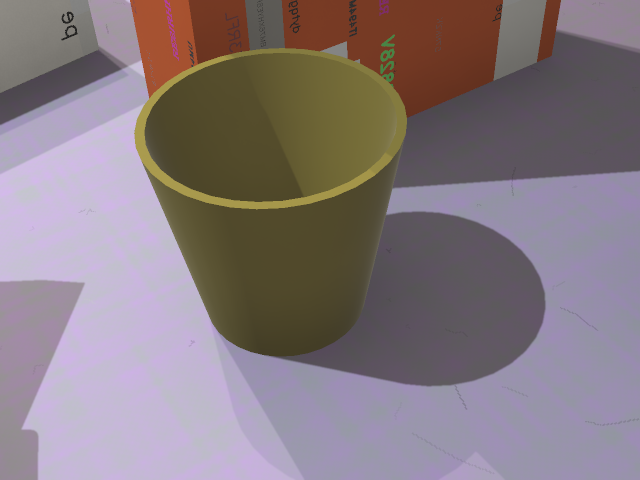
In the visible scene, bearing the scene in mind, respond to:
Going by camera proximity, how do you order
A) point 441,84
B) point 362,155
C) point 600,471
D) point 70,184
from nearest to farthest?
1. point 600,471
2. point 362,155
3. point 70,184
4. point 441,84

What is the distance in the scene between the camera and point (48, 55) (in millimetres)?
427

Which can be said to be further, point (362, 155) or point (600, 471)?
point (362, 155)

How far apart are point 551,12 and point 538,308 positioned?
0.166 meters

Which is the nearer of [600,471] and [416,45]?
[600,471]

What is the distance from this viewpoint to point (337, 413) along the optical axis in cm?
28.0

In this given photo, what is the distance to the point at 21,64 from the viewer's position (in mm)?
420

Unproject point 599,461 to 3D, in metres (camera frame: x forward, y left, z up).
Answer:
(0.264, -0.084, -0.066)

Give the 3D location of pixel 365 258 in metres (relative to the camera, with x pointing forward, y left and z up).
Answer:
(0.278, -0.014, -0.006)

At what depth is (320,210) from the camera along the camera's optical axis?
9.50 inches

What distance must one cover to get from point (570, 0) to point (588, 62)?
0.061 meters

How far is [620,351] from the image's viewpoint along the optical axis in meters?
0.295

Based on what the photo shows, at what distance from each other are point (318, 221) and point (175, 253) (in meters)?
0.107

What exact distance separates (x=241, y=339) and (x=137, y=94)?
169mm

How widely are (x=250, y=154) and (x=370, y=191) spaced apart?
0.076 metres

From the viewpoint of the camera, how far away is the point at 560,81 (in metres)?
0.413

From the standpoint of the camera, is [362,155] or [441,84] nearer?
[362,155]

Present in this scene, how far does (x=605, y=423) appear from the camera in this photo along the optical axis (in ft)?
0.899

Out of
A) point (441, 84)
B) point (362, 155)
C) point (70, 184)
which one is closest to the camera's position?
point (362, 155)

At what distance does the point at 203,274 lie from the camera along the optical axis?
27.4cm

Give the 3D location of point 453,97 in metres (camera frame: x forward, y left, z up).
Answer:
(0.404, -0.061, 0.065)

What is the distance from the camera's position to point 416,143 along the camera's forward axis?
38.2 centimetres

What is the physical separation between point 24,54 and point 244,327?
0.688 ft
